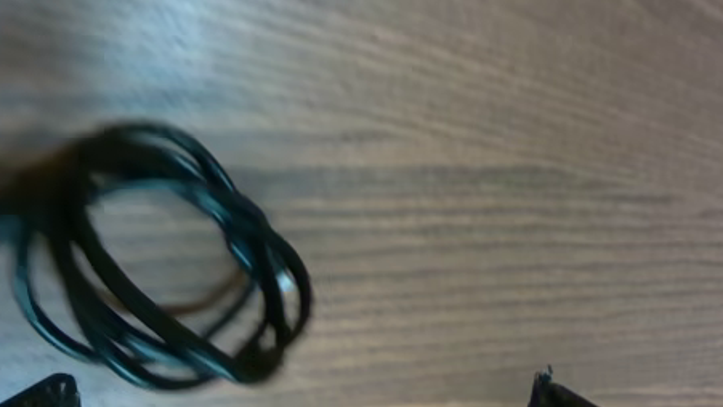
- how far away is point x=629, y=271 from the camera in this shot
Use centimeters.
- 29.9 cm
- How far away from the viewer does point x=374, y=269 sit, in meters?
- 0.213 m
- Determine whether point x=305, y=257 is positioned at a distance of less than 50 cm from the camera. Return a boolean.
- true
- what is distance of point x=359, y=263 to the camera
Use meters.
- 0.209 m
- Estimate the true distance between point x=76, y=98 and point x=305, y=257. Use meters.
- 0.095 m
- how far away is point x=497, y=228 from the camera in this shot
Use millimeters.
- 242 mm
